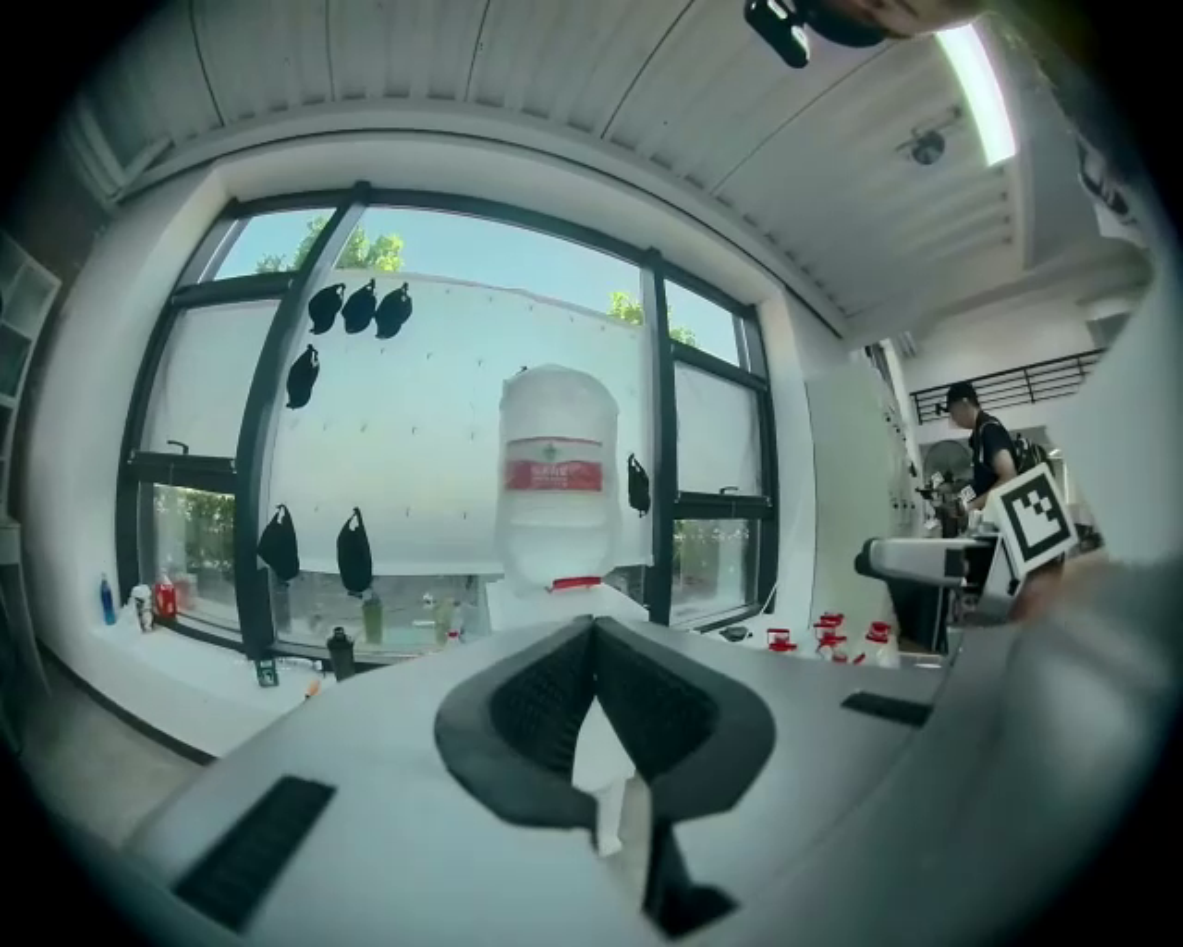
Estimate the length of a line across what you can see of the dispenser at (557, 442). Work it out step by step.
True span ≈ 43.3 cm
Opposite edges: (557, 367), (557, 581)
Span in pixels = 581 − 367 = 214 px
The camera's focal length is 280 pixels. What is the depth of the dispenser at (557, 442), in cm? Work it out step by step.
Depth = focal length × true span / span in pixels = 280 × 43.3 / 214 = 56.7 cm
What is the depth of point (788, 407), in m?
1.584
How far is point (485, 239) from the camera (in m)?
1.192
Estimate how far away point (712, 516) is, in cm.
140.5
